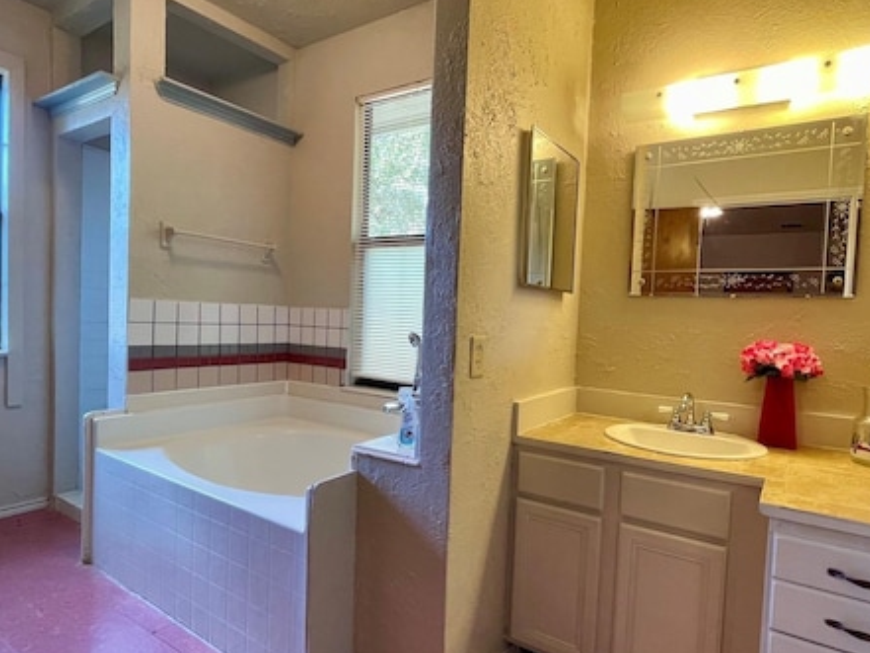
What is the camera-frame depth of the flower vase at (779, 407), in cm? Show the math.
Edges: (783, 376), (777, 449)
True span parallel to the image plane ~ 24.4 cm
Apparent span = sqrt((783 - 777)**2 + (449 - 376)**2) = 73 px
Focal length ~ 500 px
Depth = focal length * true span / apparent span = 500 * 24.4 / 73 = 167.1 cm
